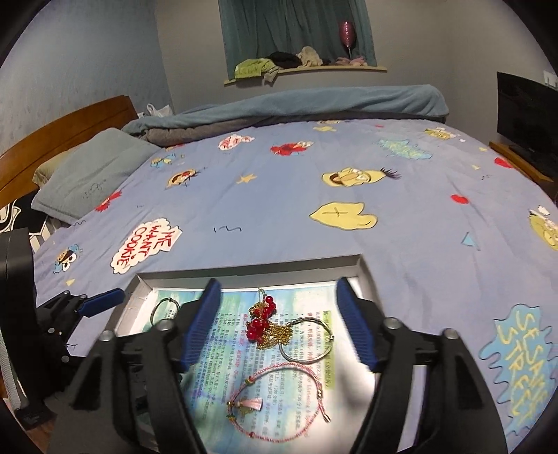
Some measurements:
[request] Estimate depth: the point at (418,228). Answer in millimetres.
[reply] Approximately 253 millimetres.
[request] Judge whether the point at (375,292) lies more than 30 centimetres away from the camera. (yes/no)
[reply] No.
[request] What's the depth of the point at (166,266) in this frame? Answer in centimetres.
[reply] Approximately 29.8 centimetres.
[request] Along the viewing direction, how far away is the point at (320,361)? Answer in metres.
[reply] Approximately 0.156 metres.
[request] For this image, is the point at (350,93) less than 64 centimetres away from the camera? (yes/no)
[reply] No.
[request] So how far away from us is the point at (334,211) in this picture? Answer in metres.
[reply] Approximately 0.324 metres.
